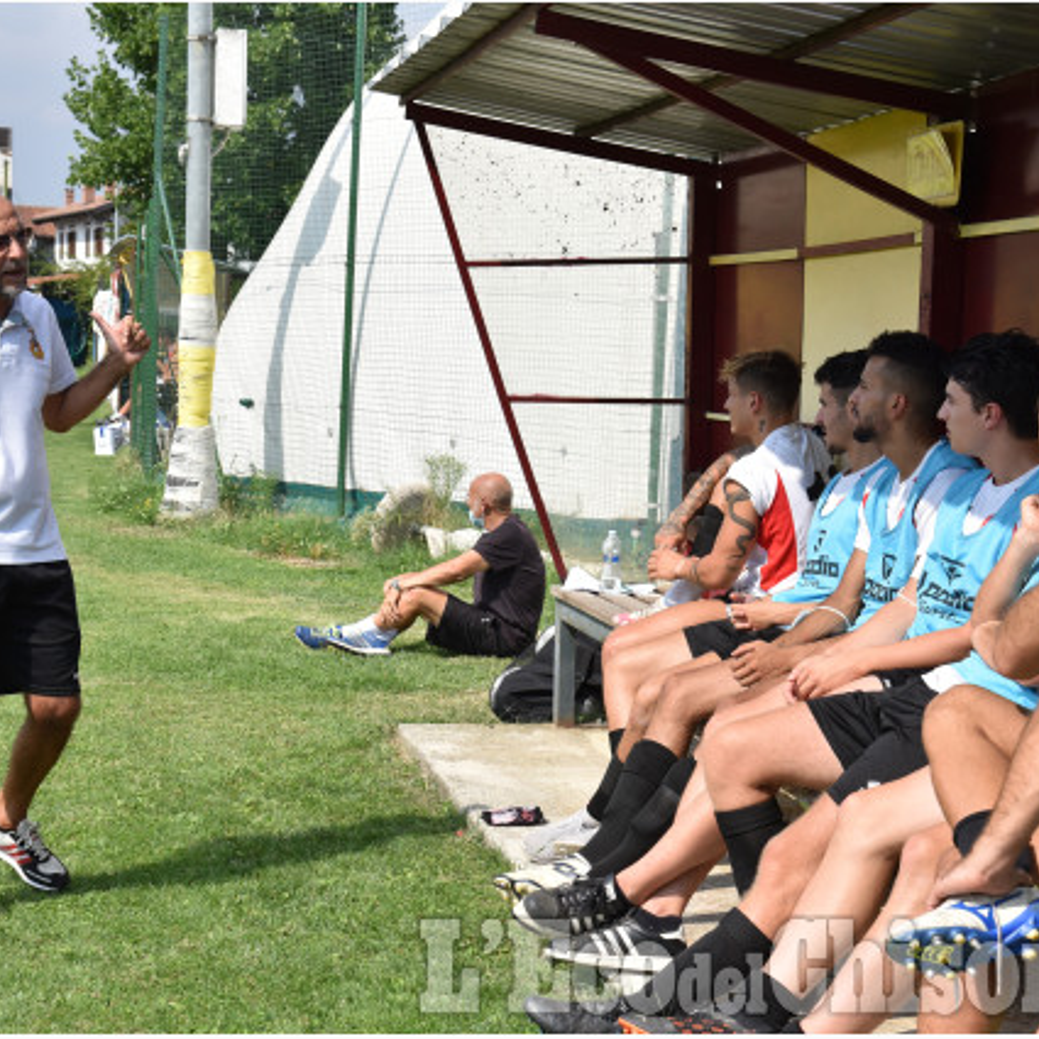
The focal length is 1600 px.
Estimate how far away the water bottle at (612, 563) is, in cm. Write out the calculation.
Edges: (610, 528), (612, 591)
Physical size ≈ 29.8 cm
Size in pixels = √((612 − 610)² + (591 − 528)²) = 63 px
Distance from the camera = focal length × physical size / size in pixels = 1600 × 29.8 / 63 = 756.8 cm
